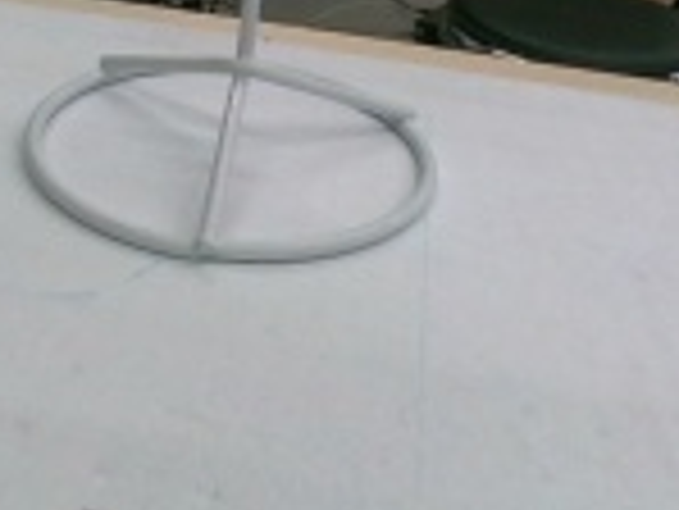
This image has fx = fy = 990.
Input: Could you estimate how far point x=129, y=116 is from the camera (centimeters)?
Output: 34.2 cm
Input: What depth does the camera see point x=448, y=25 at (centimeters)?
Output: 118.5 cm
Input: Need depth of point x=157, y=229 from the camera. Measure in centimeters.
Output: 28.3 cm
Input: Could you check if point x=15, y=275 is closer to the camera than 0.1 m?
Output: no
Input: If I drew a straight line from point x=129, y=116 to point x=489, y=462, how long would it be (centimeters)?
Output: 18.1 cm
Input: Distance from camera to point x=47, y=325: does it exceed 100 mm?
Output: yes
